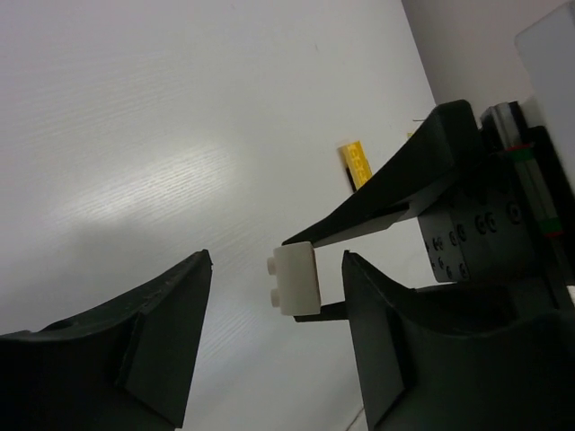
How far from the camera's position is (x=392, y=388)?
7.8 cm

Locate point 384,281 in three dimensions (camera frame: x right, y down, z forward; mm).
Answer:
(28, 20, 106)

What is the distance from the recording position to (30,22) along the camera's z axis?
29.1 cm

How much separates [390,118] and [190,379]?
562 mm

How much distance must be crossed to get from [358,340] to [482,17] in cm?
73.8

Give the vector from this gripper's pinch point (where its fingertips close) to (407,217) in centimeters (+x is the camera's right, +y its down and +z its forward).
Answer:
(6.9, -1.8, 3.9)

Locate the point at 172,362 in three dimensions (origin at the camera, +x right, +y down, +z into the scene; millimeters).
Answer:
(-35, 43, 102)

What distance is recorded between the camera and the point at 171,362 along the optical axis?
101mm

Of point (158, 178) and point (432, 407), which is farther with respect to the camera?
point (158, 178)

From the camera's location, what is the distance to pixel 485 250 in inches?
5.14

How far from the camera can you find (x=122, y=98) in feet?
1.08

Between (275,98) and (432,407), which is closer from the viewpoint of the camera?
(432,407)

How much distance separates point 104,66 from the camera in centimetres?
32.3

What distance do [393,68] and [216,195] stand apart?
0.42 m

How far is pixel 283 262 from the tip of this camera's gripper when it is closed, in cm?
1.6

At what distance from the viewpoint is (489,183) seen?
0.12 meters

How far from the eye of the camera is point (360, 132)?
1.777ft

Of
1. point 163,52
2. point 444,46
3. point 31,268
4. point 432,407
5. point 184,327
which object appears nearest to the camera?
point 432,407

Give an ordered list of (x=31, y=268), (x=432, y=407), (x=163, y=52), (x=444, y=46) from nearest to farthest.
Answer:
(x=432, y=407) → (x=31, y=268) → (x=163, y=52) → (x=444, y=46)

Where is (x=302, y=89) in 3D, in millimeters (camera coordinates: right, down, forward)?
(15, -171, 474)

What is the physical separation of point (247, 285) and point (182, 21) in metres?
0.29

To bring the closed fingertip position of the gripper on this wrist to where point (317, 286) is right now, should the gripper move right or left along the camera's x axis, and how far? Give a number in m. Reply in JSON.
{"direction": "right", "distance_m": 0.019}

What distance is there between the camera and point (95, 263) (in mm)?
304

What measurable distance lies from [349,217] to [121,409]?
11.6 cm

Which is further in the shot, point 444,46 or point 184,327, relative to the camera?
point 444,46

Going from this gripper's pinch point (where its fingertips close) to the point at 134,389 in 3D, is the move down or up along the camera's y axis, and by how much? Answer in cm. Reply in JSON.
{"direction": "down", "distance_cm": 2.0}

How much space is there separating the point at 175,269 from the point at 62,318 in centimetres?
22.9
